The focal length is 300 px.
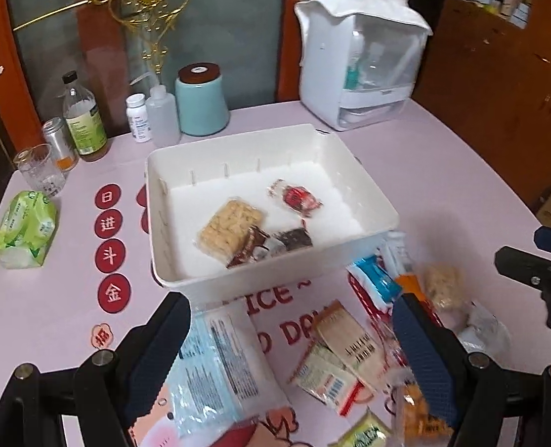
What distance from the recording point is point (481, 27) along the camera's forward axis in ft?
4.50

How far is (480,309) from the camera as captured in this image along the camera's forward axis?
0.36 m

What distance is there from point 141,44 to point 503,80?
203.1 cm

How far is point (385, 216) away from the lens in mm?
412

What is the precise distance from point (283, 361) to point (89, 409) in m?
0.33

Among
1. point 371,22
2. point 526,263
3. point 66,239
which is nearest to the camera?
point 526,263

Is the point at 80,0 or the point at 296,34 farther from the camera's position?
the point at 296,34

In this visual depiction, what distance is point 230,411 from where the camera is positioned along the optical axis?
282 millimetres

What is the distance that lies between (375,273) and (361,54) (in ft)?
1.47

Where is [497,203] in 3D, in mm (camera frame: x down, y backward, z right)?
(-43, -552, 499)

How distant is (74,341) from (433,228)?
1.987 feet

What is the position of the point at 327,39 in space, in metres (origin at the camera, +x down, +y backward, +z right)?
(-0.362, -0.515, 0.100)

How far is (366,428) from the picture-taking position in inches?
10.98

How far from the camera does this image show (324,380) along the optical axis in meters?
0.32

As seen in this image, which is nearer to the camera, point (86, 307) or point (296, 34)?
point (86, 307)

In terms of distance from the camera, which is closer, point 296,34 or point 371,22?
point 371,22

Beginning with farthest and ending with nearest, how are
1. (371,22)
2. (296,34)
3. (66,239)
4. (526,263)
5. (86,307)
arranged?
(296,34)
(371,22)
(66,239)
(86,307)
(526,263)

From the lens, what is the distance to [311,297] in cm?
40.6

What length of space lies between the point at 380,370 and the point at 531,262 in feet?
0.81

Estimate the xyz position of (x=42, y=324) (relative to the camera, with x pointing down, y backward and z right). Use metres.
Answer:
(0.152, -0.338, -0.350)

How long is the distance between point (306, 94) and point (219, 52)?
0.749 ft

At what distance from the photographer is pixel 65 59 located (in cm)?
45.9

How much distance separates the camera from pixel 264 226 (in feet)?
1.56
